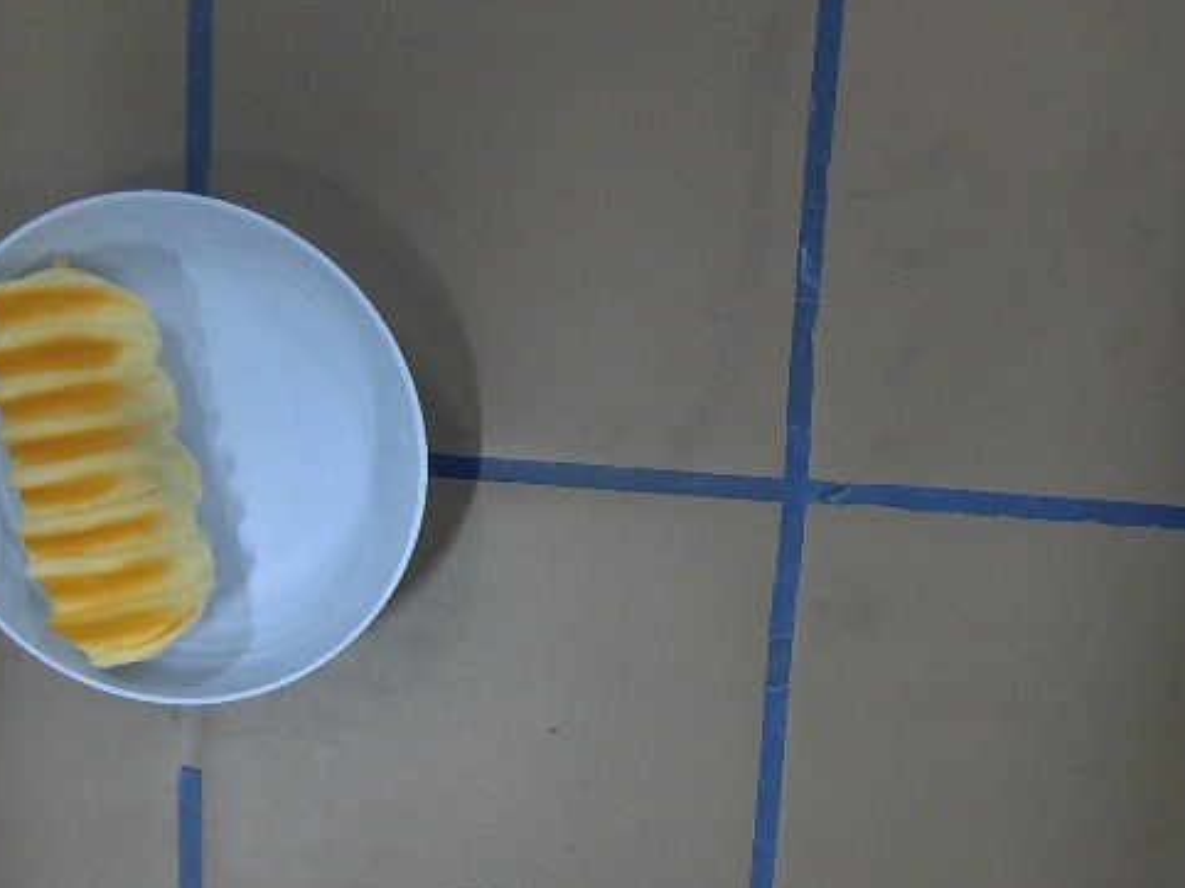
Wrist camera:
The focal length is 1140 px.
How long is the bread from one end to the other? Around 6.0 in.
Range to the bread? Around 16.8 in.
